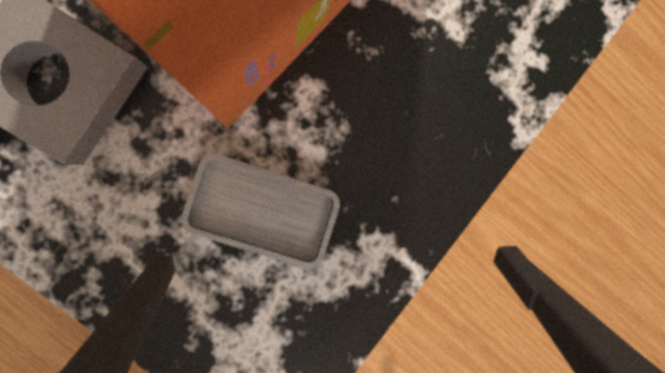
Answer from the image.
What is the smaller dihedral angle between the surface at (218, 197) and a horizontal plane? 0 deg.
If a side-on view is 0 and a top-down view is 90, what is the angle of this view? 81 deg.
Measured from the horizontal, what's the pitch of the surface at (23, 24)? 0 deg.
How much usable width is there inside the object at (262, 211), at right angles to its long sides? 0.04 m.
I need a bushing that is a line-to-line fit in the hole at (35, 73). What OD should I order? 0.03 m.
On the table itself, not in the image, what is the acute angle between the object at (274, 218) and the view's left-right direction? 18 deg.
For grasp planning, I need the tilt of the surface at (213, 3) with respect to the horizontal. 90 deg.
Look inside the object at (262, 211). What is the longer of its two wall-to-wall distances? 0.07 m.
